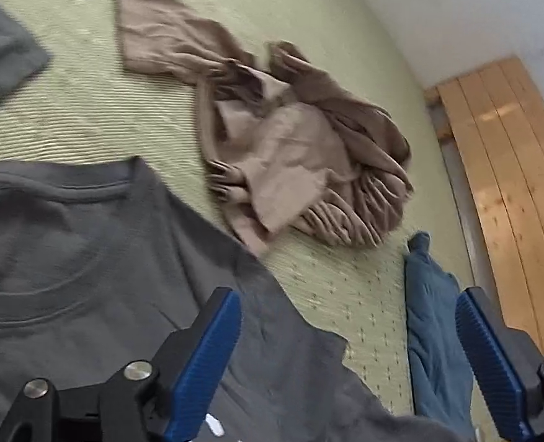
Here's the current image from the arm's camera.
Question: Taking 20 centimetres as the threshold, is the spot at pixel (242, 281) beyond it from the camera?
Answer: Yes

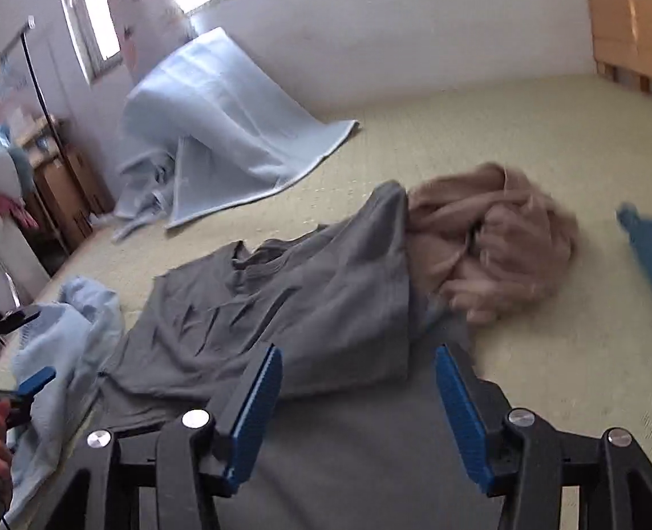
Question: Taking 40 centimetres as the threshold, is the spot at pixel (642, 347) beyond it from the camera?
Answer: No

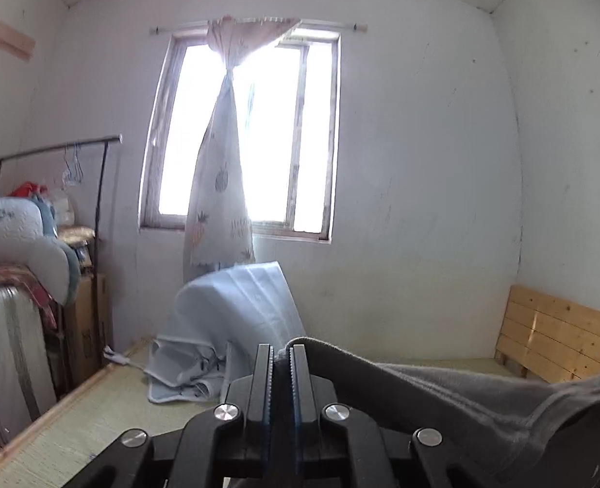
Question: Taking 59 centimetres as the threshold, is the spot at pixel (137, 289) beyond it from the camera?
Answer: Yes

